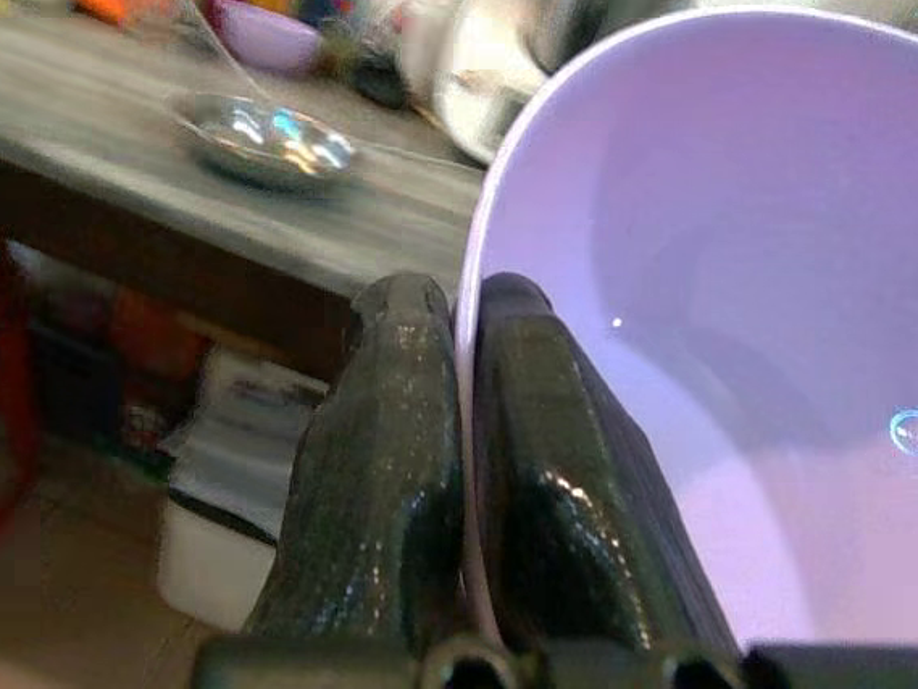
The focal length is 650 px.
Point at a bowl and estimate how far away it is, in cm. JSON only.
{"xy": [267, 39], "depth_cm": 86.0}
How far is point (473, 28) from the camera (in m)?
0.804
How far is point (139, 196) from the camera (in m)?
0.414
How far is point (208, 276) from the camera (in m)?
0.434
